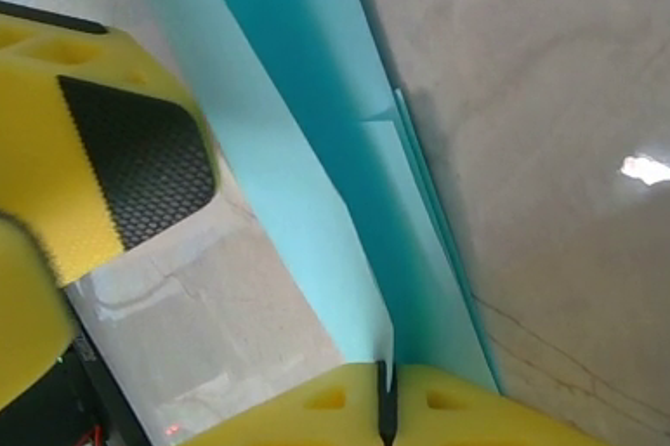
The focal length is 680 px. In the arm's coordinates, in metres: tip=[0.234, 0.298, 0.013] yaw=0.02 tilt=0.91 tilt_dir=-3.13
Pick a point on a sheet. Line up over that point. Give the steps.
Sheet: at (299, 72)
Going straight down, the gripper lands at: (419, 383)
Gap right in the image ≈ -0.017 m
Gap up in the image ≈ 0.042 m
Image right, in the arm's axes = (cos(yaw), sin(yaw)) = (cos(0.02), sin(0.02)) = (1.000, 0.020)
Image up, in the arm's axes = (-sin(yaw), cos(yaw)) = (-0.020, 1.000)
Move = gap right × image right + gap up × image up = -0.017 × (1.000, 0.020) + 0.042 × (-0.020, 1.000) = (-0.018, 0.042) m
Target = tip + move = (0.234, 0.298) + (-0.018, 0.042) = (0.216, 0.340) m
Distance to move = √((-0.018)² + 0.042²) = 0.046 m
Already lined up (within 0.02 m)? 0.046 ≥ 0.02, so no
